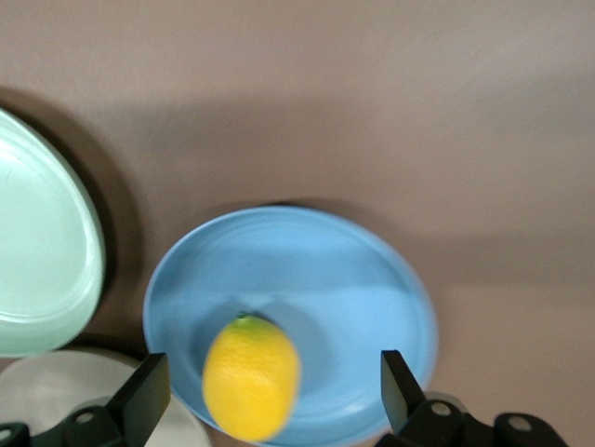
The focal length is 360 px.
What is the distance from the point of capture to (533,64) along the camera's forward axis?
0.651 feet

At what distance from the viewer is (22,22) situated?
0.226 meters

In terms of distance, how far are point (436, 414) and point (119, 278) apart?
25.3cm

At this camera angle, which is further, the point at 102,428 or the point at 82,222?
the point at 82,222

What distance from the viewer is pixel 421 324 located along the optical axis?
0.774 ft

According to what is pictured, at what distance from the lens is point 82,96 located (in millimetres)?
236

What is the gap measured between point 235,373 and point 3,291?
8.24 inches

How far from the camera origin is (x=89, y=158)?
0.250m

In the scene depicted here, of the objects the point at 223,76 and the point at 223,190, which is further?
the point at 223,190

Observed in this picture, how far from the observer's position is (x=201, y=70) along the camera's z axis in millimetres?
222

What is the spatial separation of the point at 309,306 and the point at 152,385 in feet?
0.459

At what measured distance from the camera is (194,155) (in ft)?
0.787

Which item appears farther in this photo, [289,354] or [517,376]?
[517,376]

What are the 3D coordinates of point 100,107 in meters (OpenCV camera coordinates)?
(-0.132, -0.078, 0.237)

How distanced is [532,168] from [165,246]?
0.249 metres

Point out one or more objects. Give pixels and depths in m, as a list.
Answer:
- lemon (251, 378): 0.222 m
- blue plate (353, 289): 0.248 m

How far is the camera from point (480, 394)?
0.272 metres

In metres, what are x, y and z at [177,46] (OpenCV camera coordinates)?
(-0.075, -0.110, 0.219)
